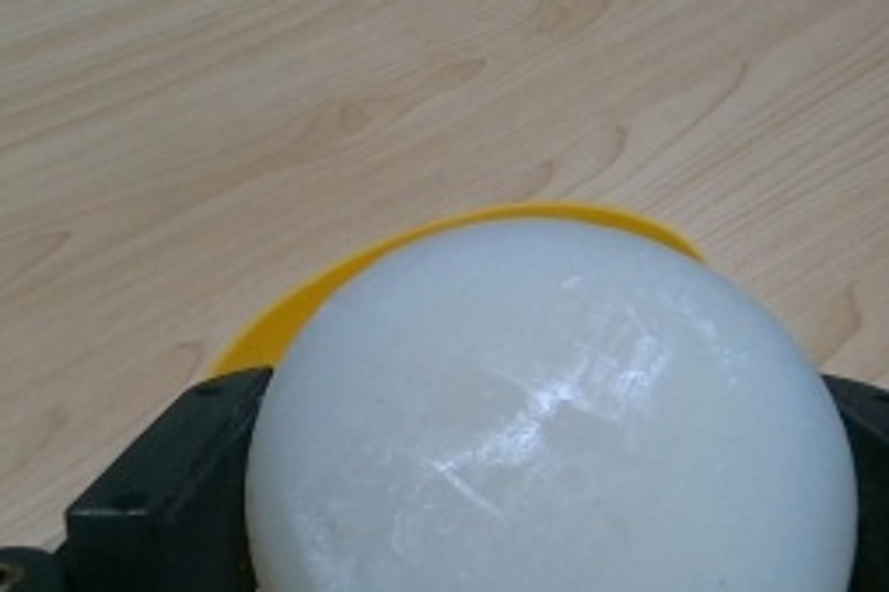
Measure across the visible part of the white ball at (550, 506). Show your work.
Physical size ≈ 6.1 cm
Edges: (250, 506), (852, 506)
Apparent size = 852 - 250 = 602 px
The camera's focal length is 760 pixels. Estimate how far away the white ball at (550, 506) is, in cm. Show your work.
Distance from the camera = focal length * physical size / apparent size = 760 * 6.1 / 602 = 7.7 cm
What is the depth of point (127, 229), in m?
0.248
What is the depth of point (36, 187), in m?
0.255
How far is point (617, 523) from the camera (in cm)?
7.1
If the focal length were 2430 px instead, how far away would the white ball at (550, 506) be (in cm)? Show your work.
Distance from the camera = focal length * physical size / apparent size = 2430 * 6.1 / 602 = 24.6 cm
